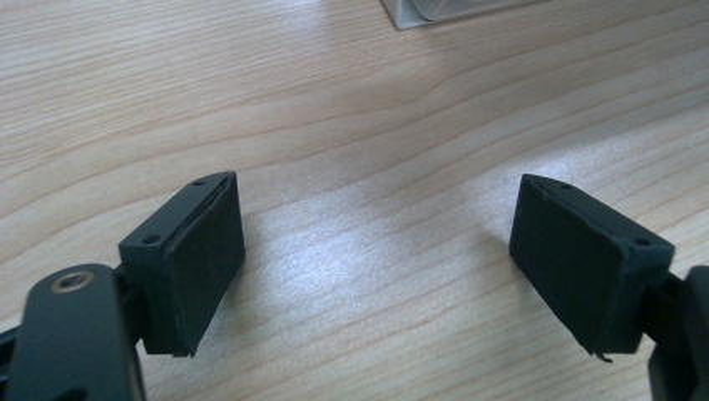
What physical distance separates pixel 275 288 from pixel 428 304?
0.137 feet

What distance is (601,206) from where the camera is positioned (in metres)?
0.075

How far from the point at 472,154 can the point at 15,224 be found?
140 mm

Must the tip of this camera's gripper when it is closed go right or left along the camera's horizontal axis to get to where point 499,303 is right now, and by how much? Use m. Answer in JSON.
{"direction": "right", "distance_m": 0.029}

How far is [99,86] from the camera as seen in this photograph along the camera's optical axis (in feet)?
0.417

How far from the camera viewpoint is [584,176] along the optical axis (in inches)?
4.56

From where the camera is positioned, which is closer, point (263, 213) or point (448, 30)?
point (263, 213)

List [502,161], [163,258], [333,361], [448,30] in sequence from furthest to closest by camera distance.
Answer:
[448,30]
[502,161]
[333,361]
[163,258]

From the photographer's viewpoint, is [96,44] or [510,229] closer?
[510,229]

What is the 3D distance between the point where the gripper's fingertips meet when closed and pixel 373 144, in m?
0.022

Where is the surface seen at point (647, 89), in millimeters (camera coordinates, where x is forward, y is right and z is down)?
(132, 108, -41)

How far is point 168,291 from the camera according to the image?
0.204 feet

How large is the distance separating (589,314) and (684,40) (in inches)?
5.62

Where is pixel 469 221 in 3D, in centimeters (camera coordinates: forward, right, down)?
(10.8, 3.4, 0.6)

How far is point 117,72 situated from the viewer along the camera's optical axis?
130 mm

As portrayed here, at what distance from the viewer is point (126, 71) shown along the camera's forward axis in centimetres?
13.0

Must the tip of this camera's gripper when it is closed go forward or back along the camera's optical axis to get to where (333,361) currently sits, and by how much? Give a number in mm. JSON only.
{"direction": "back", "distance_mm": 20}

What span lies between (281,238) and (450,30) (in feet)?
0.344

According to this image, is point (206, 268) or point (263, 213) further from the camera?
point (263, 213)

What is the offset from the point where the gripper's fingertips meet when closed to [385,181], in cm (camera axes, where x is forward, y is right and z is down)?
(0.2, 0.0, -0.8)

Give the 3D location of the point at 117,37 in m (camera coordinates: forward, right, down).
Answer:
(0.137, -0.090, -0.062)

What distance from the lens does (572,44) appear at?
0.465 ft

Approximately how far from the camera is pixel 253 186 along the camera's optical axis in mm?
112

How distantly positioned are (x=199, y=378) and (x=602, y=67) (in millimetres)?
169

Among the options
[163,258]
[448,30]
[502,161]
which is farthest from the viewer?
[448,30]

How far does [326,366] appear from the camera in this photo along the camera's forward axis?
3.57 inches

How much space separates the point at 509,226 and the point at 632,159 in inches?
2.05
